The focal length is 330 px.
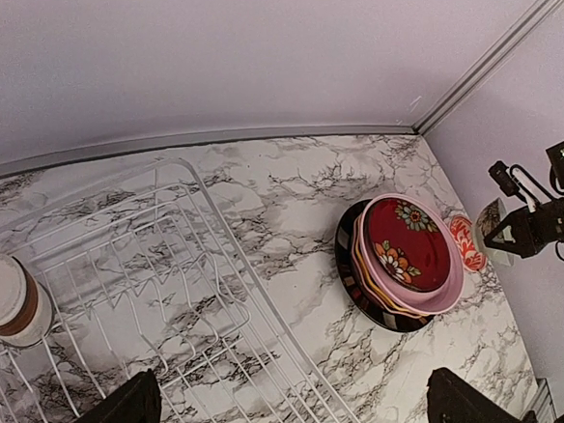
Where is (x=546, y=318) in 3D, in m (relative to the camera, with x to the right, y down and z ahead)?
(0.601, 0.237, 0.544)

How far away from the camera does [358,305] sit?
0.42 m

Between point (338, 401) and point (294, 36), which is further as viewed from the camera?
point (294, 36)

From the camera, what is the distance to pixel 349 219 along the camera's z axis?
485mm

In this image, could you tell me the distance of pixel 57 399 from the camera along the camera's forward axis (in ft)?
0.82

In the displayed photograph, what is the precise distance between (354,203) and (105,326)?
1.378ft

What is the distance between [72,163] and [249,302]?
307 mm

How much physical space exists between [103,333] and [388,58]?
1.930 ft

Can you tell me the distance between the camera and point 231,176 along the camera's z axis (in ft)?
1.55

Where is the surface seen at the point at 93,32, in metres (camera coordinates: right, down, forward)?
(-0.203, -0.193, 0.274)

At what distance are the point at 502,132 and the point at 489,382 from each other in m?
0.53

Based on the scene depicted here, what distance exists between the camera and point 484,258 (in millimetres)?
543

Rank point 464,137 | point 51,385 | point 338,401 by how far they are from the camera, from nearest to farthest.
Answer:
1. point 51,385
2. point 338,401
3. point 464,137

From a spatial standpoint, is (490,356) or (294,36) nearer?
(294,36)

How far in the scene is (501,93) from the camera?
0.58 meters

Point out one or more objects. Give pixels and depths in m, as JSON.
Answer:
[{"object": "rack", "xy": [197, 275], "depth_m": 0.384}]

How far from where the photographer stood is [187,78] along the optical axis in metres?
0.40

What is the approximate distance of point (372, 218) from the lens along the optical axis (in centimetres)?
45.6
